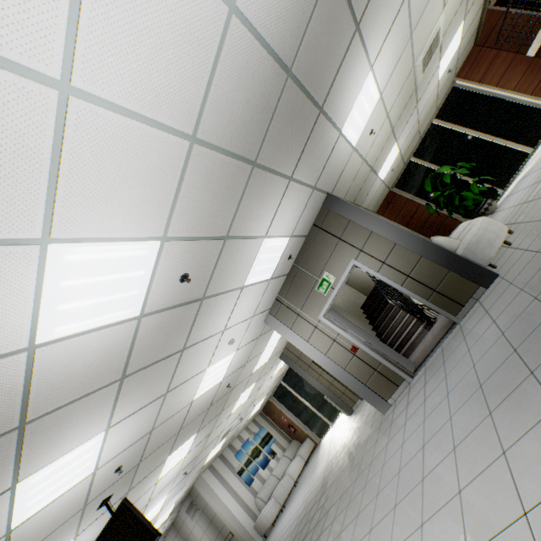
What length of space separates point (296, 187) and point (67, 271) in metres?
3.35

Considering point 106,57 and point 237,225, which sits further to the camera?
point 237,225

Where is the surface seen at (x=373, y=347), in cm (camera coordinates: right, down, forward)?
(217, 161, 570)

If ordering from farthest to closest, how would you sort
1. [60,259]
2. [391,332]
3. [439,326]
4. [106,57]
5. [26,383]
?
1. [391,332]
2. [439,326]
3. [26,383]
4. [60,259]
5. [106,57]

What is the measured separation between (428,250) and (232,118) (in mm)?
4066

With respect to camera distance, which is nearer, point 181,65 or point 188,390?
point 181,65

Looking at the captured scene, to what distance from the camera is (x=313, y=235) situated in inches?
234

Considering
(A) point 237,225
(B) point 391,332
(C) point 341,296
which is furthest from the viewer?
(C) point 341,296

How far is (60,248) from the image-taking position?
2016mm

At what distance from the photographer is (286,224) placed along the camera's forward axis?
4.90 m

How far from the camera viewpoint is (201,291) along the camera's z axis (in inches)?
151

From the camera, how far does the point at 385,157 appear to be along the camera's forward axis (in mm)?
7684

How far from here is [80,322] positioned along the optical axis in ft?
8.21

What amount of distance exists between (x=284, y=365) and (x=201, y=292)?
10.4 meters

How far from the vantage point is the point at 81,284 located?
231cm

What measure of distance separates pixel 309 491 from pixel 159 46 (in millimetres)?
10258

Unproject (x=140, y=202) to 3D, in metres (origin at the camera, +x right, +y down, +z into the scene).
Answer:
(-1.12, -0.59, 2.34)

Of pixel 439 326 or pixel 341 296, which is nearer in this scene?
pixel 439 326

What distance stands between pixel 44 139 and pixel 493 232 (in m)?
6.28

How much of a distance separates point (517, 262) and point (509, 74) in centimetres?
858

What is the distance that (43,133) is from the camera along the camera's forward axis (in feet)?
5.24

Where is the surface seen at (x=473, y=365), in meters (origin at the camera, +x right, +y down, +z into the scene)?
(2.44, 1.14, 3.25)

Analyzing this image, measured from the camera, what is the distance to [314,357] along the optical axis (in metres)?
6.25
